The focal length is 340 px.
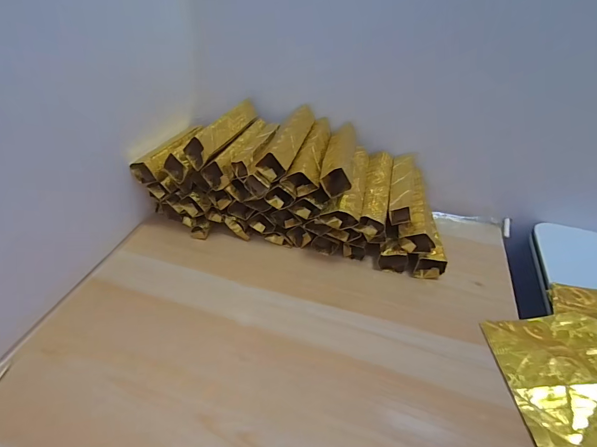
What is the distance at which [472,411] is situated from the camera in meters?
0.279

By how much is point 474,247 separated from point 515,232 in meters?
0.068

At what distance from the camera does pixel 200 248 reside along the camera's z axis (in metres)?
0.418

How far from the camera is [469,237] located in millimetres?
450

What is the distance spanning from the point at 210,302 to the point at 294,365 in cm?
11.2

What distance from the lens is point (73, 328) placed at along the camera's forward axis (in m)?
0.320

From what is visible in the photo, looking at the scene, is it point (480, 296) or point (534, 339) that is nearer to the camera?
point (534, 339)

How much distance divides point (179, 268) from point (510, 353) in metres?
0.345

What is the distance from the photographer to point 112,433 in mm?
249

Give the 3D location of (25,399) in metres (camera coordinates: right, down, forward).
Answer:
(-0.232, 0.150, 0.265)

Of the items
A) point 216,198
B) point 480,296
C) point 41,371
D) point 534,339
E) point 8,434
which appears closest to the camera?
point 8,434

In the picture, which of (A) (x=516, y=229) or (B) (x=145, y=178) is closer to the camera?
(B) (x=145, y=178)

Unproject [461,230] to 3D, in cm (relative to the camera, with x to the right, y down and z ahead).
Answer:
(21.0, 1.0, 45.7)

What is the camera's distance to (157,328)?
1.060 ft

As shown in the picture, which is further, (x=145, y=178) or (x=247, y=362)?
(x=145, y=178)

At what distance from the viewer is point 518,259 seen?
43.9cm

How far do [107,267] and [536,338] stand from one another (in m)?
0.453

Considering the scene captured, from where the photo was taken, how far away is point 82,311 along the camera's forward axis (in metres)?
0.336

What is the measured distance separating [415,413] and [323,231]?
7.94 inches

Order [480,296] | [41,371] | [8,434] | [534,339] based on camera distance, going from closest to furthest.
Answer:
[8,434]
[41,371]
[534,339]
[480,296]

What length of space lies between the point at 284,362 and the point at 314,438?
6.6 cm

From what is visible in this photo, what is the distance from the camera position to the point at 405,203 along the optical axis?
37.7cm

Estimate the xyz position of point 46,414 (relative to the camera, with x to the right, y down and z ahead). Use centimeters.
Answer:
(-20.9, 15.8, 25.8)
